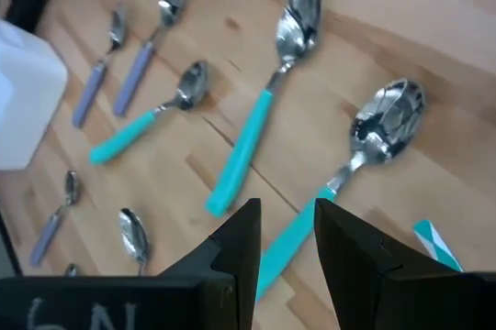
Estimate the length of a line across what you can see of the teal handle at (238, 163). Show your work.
Real size ~ 10.9 cm
Edge pixels: (213, 215), (272, 95)
Size in the image = sqrt((272 - 213)**2 + (215 - 95)**2) = 134 px
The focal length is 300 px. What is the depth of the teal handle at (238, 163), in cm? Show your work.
Depth = focal length * real size / size in the image = 300 * 10.9 / 134 = 24.4 cm
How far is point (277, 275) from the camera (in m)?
0.220
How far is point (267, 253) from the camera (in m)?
0.224
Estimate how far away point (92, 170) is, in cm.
36.2
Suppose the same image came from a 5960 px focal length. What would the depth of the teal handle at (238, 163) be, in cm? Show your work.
Depth = focal length * real size / size in the image = 5960 * 10.9 / 134 = 484.8 cm
